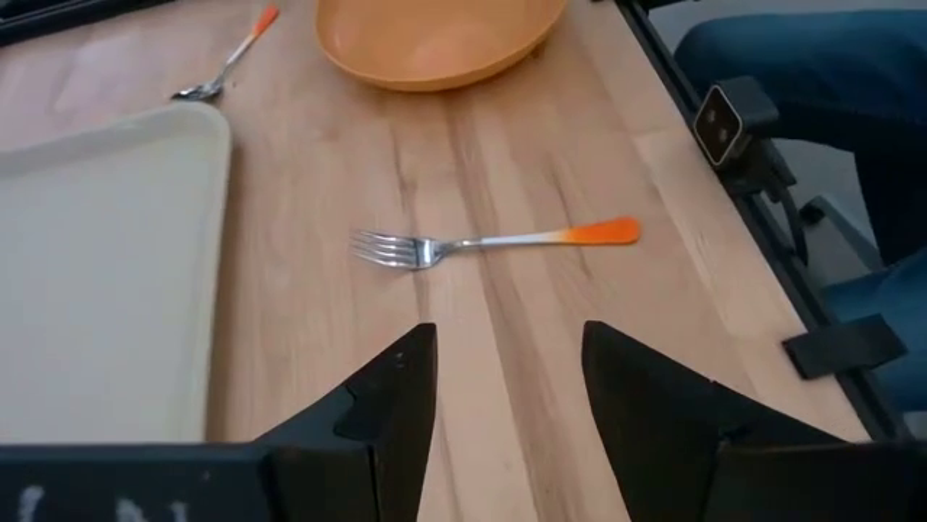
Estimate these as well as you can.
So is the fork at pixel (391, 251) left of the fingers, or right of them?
Looks like left.
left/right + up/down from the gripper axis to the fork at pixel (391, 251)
To center the fork at pixel (391, 251) on the tool axis, the gripper moves 6.8 centimetres to the left and 5.5 centimetres down.
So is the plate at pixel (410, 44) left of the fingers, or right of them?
Looks like left.
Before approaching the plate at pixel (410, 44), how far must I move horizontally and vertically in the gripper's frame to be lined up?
It's 6.8 centimetres to the left and 10.3 centimetres up.
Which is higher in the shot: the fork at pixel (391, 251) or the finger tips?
The fork at pixel (391, 251) is higher in the shot.
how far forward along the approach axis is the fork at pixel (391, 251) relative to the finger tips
23.8 centimetres more.
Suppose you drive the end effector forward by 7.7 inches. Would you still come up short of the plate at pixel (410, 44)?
Yes
